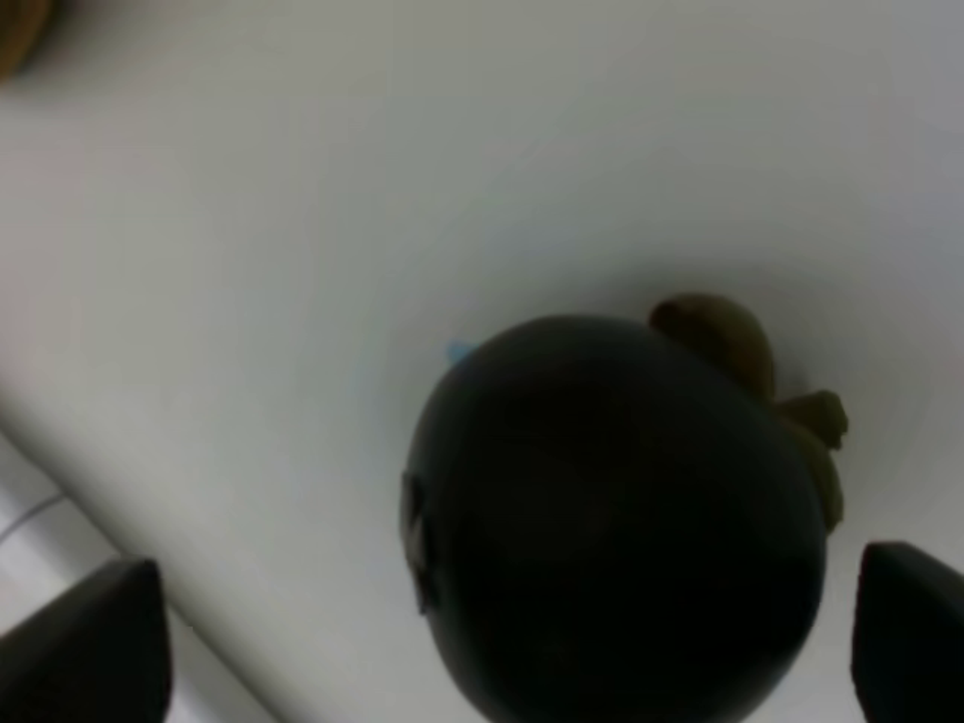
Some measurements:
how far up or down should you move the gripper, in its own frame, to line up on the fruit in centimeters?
up: 1.0
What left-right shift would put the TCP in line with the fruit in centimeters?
right: 1.2
